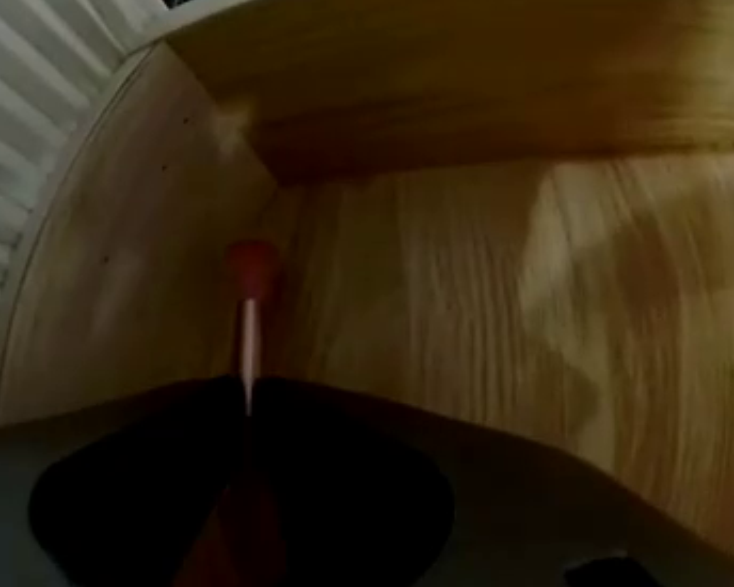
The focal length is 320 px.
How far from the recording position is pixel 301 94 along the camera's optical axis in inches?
3.72

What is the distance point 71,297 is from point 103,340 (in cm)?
1.9

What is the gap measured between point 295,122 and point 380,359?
102 millimetres

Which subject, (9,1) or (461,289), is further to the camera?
(461,289)

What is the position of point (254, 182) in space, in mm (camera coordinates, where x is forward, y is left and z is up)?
(135, 50, 51)

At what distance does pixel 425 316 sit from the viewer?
0.141m

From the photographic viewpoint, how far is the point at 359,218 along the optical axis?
5.87 inches

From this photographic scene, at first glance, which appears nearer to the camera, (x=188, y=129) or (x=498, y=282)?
(x=188, y=129)

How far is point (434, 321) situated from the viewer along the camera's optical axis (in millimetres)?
140

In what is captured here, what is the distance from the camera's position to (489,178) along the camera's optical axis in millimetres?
145

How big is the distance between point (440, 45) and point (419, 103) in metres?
0.025

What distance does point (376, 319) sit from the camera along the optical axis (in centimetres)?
14.3

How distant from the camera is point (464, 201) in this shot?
5.72 inches

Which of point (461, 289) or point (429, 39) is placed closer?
point (429, 39)

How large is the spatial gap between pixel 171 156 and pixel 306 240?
2.99 inches

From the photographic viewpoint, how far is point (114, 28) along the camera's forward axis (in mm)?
52

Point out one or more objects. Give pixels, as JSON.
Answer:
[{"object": "red-tipped makeup stick", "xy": [252, 316]}]

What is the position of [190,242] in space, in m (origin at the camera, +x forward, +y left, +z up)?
(0.110, 0.067, 0.018)
